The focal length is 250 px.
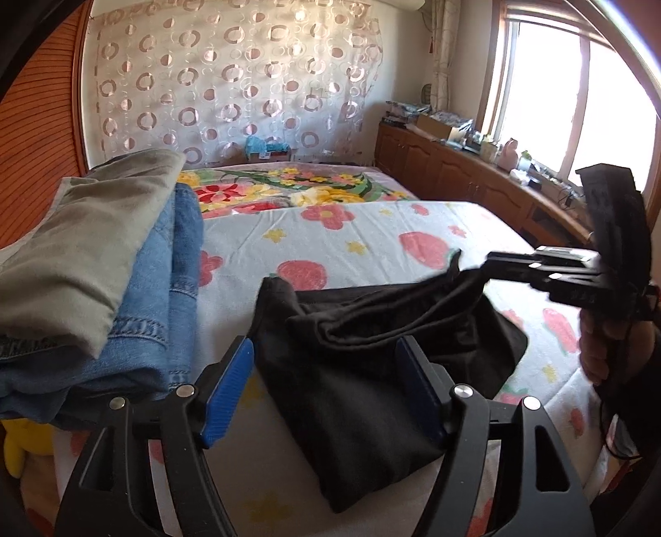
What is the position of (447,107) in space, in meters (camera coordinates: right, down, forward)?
(0.958, -1.339, 1.490)

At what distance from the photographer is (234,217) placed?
11.10 inches

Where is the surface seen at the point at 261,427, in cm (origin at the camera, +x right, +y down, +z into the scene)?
(-3.6, 8.6, 12.8)

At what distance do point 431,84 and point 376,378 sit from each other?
220.0 centimetres

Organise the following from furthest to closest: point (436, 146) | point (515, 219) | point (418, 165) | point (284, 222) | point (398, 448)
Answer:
point (418, 165)
point (436, 146)
point (515, 219)
point (284, 222)
point (398, 448)

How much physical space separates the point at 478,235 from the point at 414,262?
0.175 meters

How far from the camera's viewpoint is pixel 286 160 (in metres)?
1.568

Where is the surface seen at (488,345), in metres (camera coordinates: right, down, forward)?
(0.130, 0.052, 0.167)

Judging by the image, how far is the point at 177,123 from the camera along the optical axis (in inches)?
50.31

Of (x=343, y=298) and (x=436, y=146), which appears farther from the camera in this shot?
(x=436, y=146)

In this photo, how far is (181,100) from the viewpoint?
118.4 cm

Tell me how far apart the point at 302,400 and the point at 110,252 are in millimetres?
126

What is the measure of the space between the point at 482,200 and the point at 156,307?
1.540 m

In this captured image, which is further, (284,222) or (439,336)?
(284,222)

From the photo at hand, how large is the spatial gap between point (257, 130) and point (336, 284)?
1763 mm

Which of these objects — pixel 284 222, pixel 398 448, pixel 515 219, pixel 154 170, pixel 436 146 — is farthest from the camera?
pixel 436 146

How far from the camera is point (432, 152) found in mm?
1434

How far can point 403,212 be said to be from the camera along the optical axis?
0.347m

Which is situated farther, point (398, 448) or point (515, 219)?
point (515, 219)

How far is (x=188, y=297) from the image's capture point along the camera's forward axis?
166 millimetres

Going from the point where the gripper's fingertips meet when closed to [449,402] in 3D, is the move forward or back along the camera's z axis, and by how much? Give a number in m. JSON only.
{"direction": "back", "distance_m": 0.064}

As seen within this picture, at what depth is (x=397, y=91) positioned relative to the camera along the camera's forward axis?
1623mm

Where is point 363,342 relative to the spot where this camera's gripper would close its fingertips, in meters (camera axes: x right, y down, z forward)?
(0.025, 0.005, 0.025)

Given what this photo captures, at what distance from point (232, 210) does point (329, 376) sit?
770 millimetres

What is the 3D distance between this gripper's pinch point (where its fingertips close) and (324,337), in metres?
0.024

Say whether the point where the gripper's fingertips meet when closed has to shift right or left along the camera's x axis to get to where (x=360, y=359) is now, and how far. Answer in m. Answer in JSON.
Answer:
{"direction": "right", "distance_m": 0.023}

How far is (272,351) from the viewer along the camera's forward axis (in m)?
0.155
